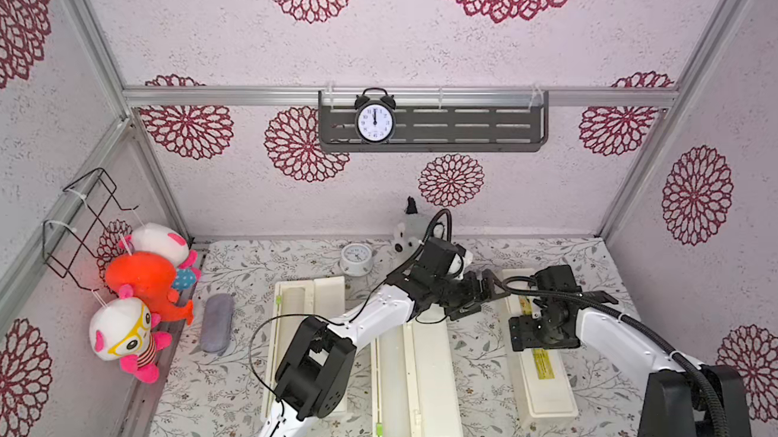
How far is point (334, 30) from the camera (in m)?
0.86
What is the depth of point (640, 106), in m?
0.99
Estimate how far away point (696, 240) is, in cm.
94.1
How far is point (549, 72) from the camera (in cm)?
92.9
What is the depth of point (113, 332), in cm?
81.3
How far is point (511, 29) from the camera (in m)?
0.86
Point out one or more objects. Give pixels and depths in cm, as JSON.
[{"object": "black wire basket", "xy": [73, 232], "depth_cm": 76.5}, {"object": "red plush toy", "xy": [148, 276], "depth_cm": 88.8}, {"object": "white plush with glasses", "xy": [120, 329], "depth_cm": 81.3}, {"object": "white pink plush", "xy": [149, 236], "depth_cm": 95.9}, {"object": "black alarm clock", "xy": [375, 117], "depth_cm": 91.5}]
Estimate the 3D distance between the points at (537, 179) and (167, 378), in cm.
101.3
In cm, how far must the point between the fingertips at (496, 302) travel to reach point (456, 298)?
12.3
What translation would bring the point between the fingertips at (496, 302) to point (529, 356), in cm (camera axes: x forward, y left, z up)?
-6.8, -4.8, -10.5
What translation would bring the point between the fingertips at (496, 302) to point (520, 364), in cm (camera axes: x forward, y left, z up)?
-6.6, -3.0, -12.2
